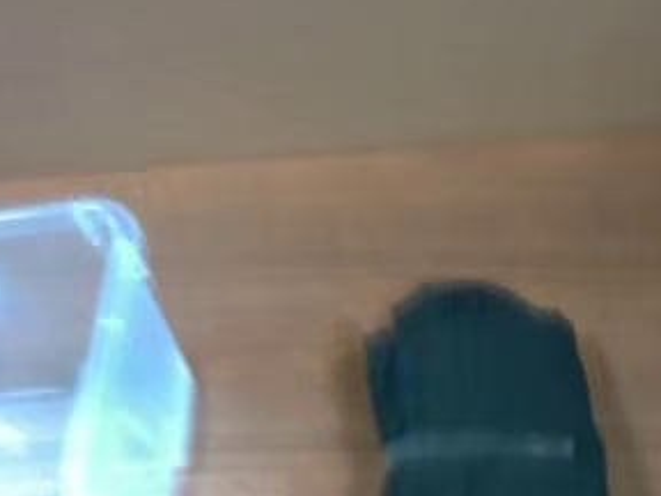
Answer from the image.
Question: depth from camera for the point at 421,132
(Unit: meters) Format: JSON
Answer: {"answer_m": 0.543}

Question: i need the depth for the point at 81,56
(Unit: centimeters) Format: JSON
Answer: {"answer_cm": 50.2}

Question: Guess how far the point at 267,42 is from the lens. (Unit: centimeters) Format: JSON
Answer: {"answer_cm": 48.2}

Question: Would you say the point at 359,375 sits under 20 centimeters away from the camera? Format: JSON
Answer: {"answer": false}

